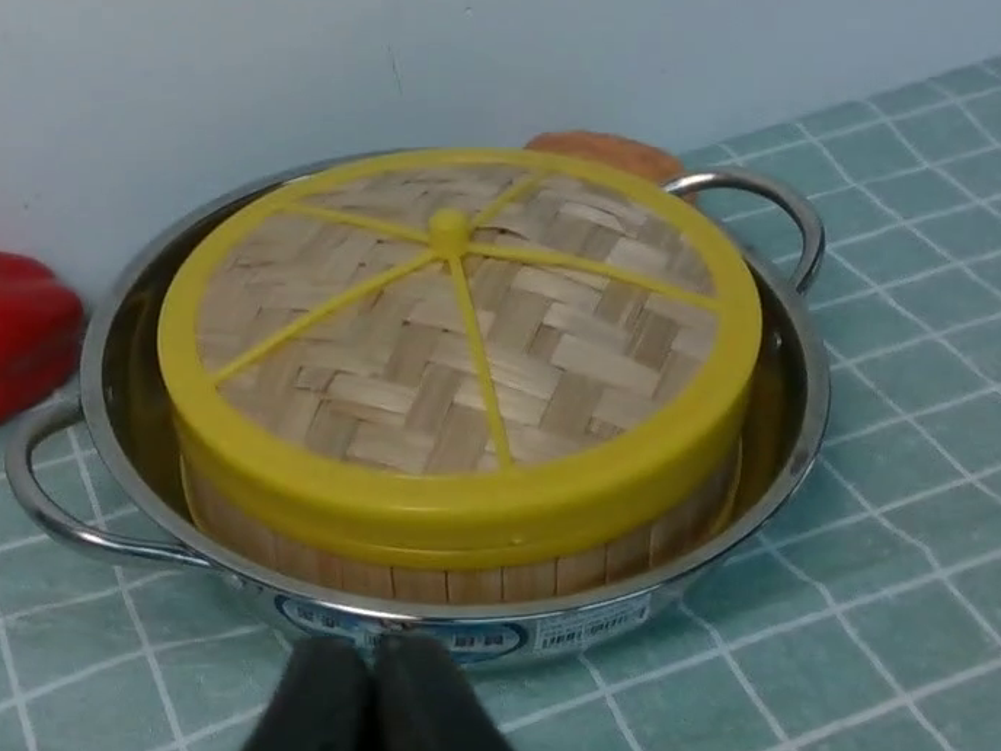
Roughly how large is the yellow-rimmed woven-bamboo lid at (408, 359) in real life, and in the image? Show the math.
Real span ≈ 20.2 cm
Edge pixels: (160, 359), (754, 359)
Span in pixels = 754 - 160 = 594 px
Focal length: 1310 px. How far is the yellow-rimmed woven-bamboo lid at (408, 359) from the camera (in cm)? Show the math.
Depth = focal length · real span / span in pixels = 1310 · 20.2 / 594 = 44.5 cm
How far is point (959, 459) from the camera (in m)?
0.537
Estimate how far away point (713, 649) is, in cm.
46.5
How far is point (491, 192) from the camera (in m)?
0.502
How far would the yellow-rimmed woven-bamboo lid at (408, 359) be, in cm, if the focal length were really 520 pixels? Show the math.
Depth = focal length · real span / span in pixels = 520 · 20.2 / 594 = 17.7 cm
